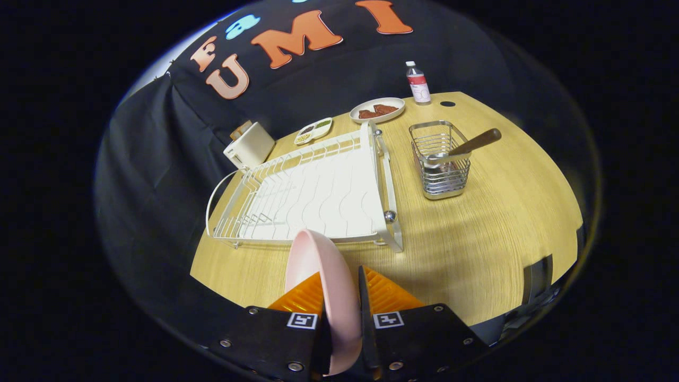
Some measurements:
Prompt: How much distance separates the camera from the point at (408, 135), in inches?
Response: 15.0

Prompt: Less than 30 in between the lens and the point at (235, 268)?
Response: yes

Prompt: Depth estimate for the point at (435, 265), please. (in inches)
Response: 7.6

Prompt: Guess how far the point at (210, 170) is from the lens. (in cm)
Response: 81.6

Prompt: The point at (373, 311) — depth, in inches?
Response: 3.0

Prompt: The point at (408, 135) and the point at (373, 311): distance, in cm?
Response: 41.8

